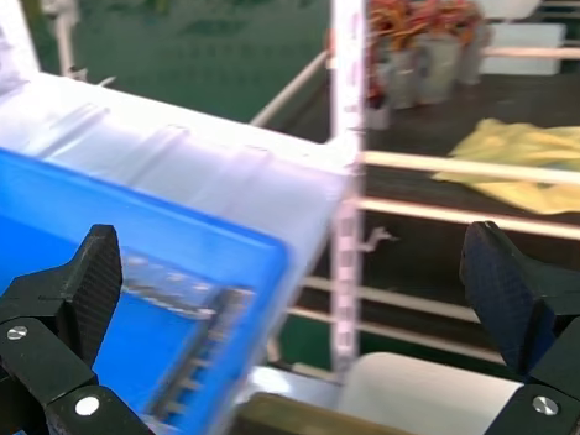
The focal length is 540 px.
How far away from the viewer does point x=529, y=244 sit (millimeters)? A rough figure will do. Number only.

1585

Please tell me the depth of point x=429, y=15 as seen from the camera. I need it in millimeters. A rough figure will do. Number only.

1489

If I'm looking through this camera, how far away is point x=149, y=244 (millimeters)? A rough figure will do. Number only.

461

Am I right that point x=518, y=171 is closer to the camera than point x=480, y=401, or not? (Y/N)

N

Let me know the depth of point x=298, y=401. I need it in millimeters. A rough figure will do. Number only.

728

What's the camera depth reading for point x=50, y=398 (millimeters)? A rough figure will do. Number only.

86

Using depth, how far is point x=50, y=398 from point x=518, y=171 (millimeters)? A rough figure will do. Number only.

1104

